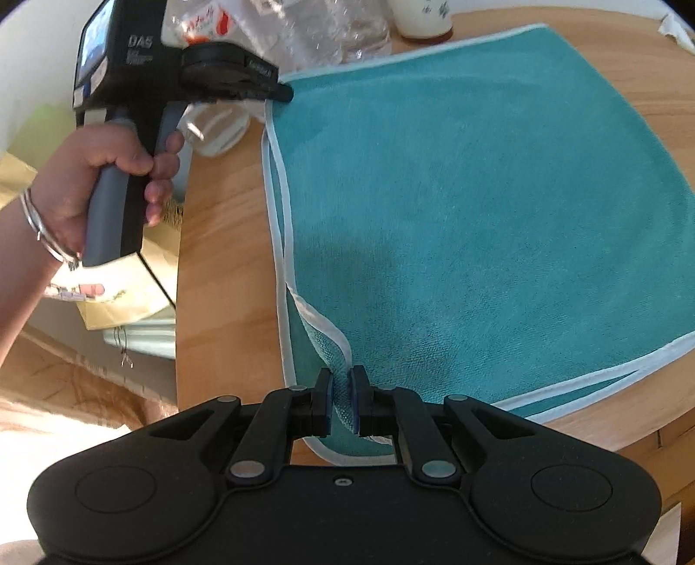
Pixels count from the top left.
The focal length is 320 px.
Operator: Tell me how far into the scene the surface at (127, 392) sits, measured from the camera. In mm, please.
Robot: 618
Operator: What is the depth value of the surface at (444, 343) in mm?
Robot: 164
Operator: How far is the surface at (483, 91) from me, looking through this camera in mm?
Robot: 195
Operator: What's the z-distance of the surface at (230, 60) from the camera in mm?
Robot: 132
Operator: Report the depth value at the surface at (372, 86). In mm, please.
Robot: 225
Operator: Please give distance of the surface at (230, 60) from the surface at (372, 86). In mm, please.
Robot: 134
